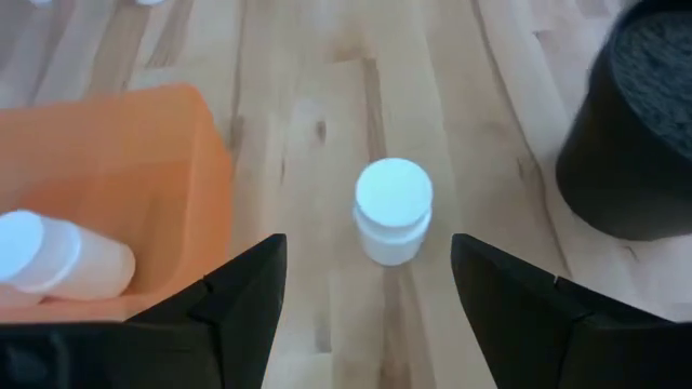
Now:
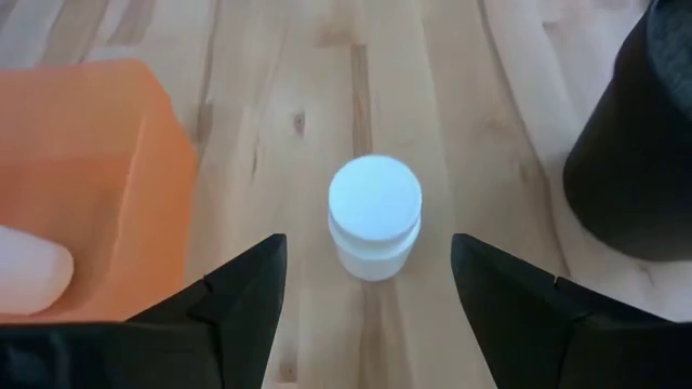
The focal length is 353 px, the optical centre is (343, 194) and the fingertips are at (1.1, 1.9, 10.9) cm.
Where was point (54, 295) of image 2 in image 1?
[123, 285]
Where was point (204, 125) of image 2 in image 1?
[236, 136]
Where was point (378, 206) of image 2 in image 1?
[397, 200]
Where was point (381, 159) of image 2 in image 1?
[397, 161]
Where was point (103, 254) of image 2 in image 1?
[158, 251]
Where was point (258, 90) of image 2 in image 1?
[283, 103]
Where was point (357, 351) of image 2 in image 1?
[381, 326]
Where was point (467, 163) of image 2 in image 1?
[470, 161]
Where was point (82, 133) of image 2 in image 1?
[135, 148]
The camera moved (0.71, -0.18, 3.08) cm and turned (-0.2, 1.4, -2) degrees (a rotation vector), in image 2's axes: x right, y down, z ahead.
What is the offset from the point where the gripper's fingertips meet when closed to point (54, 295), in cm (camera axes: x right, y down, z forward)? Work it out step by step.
In image 1: (123, 285)
Lens distortion: small
With the camera's turn undone = (123, 285) rotated by (0.2, -1.4, 2) degrees = (108, 277)
Parallax in x = 108 − 54 = 54 px
Pixels from centre = 108 − 343 = -235 px
Depth = (focal length × move right − pixels from centre × move ahead) / parallax = (353 × 0.71 − (-235) × 3.08) / 54 = (250.63 − (-723.8)) / 54 = 974.43 / 54 = 18.0 cm
Right of the camera ≈ -14.9 cm
Down from the camera ≈ 5.3 cm
Offset = (right, down, depth) − fingertips = (-14.9, 5.3, 18.0) − (1.1, 1.9, 10.9) = (-16.0, 3.4, 7.1) cm
Between the fingers? no
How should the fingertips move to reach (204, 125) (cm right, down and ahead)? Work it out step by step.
In image 1: (236, 136)
Lens distortion: small
With the camera's turn undone = (236, 136) rotated by (0.2, -1.4, 2) degrees = (229, 130)
Parallax in x = 229 − 204 = 25 px
Pixels from centre = 229 − 343 = -114 px
Depth = (focal length × move right − pixels from centre × move ahead) / parallax = (353 × 0.71 − (-114) × 3.08) / 25 = (250.63 − (-351.12)) / 25 = 601.75 / 25 = 24.1 cm
Right of the camera = (x − centre x) × depth / focal length = (204 − 343) × 24.1 / 353 = -9.5 cm
Down from the camera = (y − centre y) × depth / focal length = (125 − 194) × 24.1 / 353 = -4.7 cm
Offset = (right, down, depth) − fingertips = (-9.5, -4.7, 24.1) − (1.1, 1.9, 10.9) = (-10.6, -6.6, 13.2) cm
Between the fingers? no
